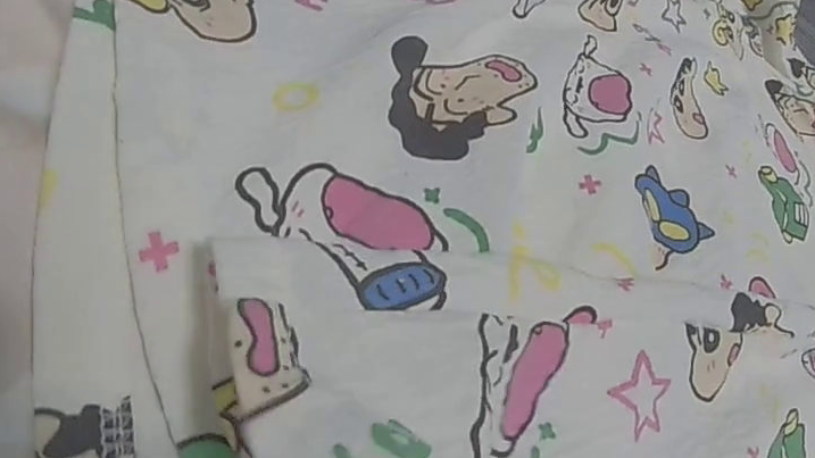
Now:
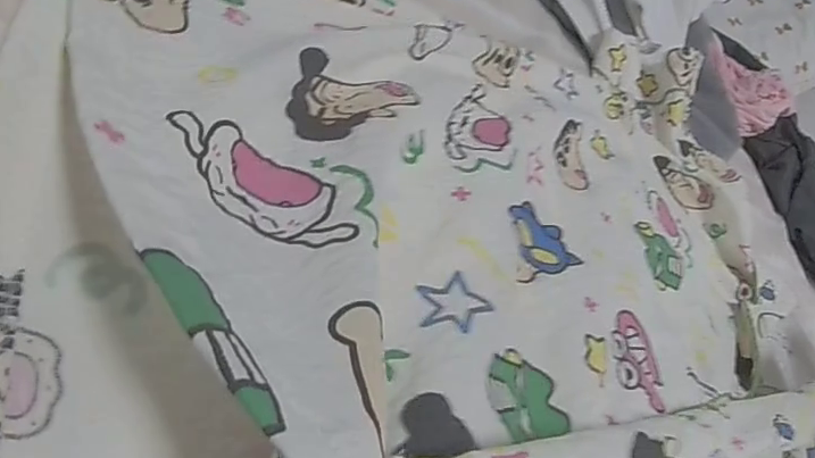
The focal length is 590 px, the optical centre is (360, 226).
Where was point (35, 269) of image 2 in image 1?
[141, 392]
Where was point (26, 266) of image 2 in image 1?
[131, 391]
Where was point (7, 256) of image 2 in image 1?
[107, 383]
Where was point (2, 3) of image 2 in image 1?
[42, 45]
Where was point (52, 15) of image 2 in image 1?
[98, 62]
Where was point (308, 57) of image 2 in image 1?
[402, 49]
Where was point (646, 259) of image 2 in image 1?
[772, 212]
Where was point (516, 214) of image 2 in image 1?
[642, 185]
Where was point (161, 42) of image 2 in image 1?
[229, 58]
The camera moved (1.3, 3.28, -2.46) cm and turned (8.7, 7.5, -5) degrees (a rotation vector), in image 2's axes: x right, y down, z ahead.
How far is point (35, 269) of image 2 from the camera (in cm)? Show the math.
In image 1: (141, 392)
Lens distortion: too large to triangulate
Depth ≈ 11.7 cm
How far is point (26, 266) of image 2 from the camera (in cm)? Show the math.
In image 1: (131, 391)
Lens distortion: too large to triangulate
Depth ≈ 11.6 cm
